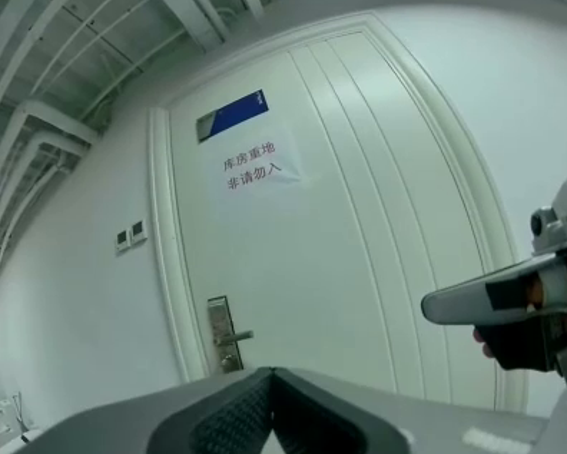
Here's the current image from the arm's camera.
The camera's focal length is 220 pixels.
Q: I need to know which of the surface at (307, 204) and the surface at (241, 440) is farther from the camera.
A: the surface at (307, 204)
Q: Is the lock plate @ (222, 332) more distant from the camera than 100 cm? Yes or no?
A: no
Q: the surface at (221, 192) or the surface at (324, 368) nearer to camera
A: the surface at (324, 368)
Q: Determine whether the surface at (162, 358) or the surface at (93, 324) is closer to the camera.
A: the surface at (162, 358)
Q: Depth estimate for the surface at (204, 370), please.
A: 58.7 cm
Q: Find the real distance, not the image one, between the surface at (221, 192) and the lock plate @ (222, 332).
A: 44.9 cm
